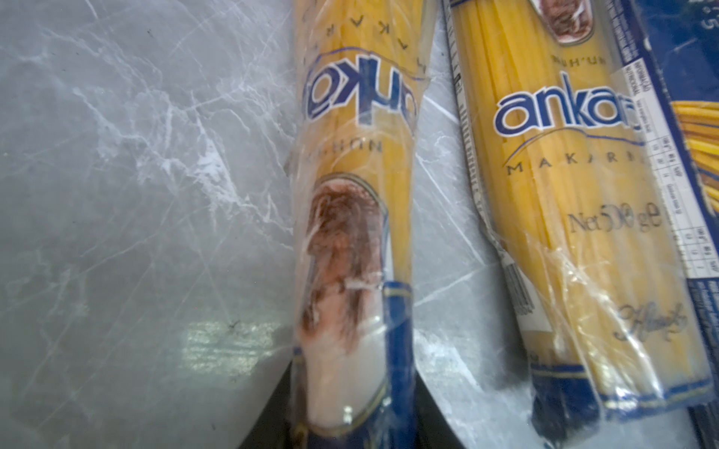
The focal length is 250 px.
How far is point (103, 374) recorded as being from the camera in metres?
0.098

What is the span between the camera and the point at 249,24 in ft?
0.427

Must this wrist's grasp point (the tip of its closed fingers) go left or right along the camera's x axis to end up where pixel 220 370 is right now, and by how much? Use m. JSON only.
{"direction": "left", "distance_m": 0.052}

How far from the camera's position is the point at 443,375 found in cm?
11.2

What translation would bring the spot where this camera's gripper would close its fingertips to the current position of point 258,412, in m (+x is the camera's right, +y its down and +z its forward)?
(-0.037, 0.022, 0.008)

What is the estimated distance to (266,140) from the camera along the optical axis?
12.1cm

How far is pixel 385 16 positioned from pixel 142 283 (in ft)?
0.449

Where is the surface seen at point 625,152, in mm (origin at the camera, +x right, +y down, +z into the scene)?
(113, -26, 103)

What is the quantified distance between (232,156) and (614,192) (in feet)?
0.528

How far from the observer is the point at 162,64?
121 mm

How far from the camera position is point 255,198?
0.380 ft

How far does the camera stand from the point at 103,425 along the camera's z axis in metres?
0.095

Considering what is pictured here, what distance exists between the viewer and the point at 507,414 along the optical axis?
112 millimetres

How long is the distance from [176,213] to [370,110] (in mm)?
93

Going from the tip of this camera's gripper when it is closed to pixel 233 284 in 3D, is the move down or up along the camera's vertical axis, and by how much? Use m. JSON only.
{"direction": "up", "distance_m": 0.025}

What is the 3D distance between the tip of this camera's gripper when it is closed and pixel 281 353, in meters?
0.031

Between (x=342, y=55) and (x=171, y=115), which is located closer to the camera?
(x=342, y=55)

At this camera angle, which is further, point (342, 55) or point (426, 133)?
point (426, 133)

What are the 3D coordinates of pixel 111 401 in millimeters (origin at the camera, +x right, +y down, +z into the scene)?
(-92, 66, 97)

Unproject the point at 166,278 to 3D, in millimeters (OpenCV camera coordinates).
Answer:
(-78, 23, 106)

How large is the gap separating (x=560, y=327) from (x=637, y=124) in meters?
0.098

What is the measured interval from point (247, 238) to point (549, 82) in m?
0.143

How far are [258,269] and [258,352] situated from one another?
32 millimetres

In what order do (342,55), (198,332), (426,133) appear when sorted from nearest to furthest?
1. (342,55)
2. (198,332)
3. (426,133)

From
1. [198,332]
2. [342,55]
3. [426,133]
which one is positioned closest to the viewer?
[342,55]

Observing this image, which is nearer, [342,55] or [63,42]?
[342,55]

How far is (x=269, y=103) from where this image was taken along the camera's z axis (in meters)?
0.124
